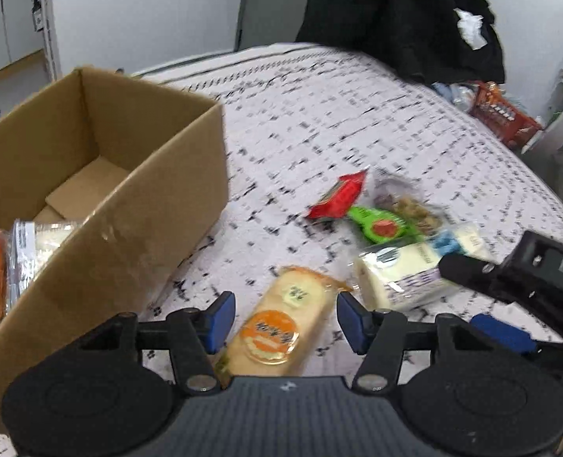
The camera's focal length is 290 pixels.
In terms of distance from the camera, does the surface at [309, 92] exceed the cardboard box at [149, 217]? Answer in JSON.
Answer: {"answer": true}
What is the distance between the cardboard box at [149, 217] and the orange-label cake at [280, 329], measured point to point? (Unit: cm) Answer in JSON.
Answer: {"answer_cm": 8.2}
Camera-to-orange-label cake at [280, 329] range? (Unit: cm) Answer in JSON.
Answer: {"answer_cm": 13.9}
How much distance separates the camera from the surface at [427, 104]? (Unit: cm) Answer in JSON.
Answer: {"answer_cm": 37.4}
